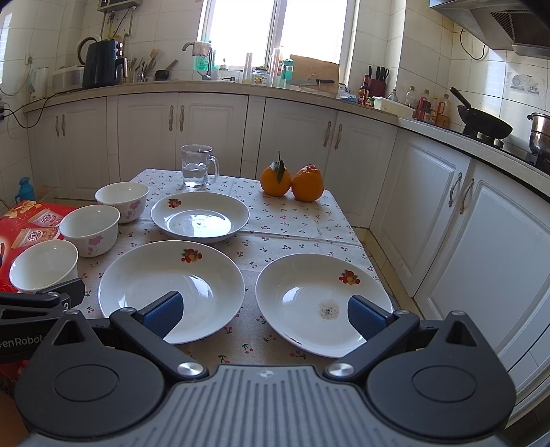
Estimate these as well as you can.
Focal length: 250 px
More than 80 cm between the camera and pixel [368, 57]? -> Yes.
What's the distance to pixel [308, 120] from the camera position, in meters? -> About 1.230 m from the camera.
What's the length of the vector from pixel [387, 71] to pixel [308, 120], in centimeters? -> approx 83.8 cm
